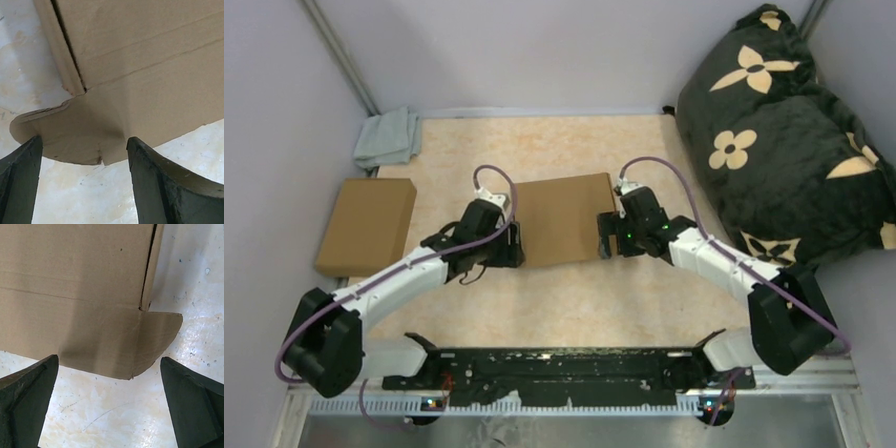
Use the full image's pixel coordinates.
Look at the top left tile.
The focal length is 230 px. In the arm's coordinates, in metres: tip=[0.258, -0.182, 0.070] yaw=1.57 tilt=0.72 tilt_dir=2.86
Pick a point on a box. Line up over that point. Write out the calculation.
Box: pixel (160, 48)
Where the gripper would land: (87, 143)
Offset right in the picture ≈ 0.041 m
Offset up in the picture ≈ 0.058 m
Picture right, in the arm's axes = (cos(yaw), sin(yaw)) = (cos(1.57), sin(1.57)) = (0.001, 1.000)
Picture up, in the arm's axes = (-sin(yaw), cos(yaw)) = (-1.000, 0.001)
Move = offset right × picture right + offset up × picture up = 0.041 × (0.001, 1.000) + 0.058 × (-1.000, 0.001) = (-0.058, 0.041) m
New position = tip + move = (0.258, -0.182) + (-0.058, 0.041) = (0.200, -0.141) m
Distance to move = √((-0.058)² + 0.041²) = 0.071 m
Already lined up (within 0.02 m)? 0.071 ≥ 0.02, so no
